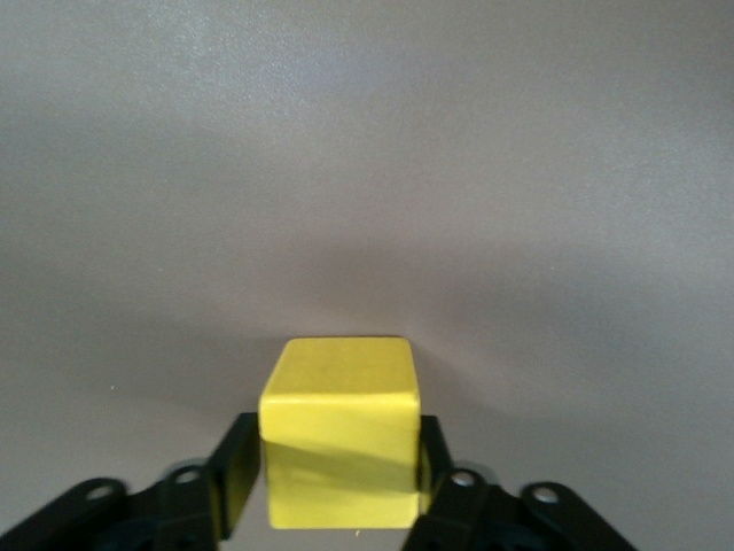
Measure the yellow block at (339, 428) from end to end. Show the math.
Real size ≈ 6.7 cm
Edge pixels: (339, 338), (339, 527)
Apparent size = 527 − 338 = 189 px
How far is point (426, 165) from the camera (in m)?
0.165
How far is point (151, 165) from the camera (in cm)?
16.9
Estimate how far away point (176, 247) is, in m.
0.176
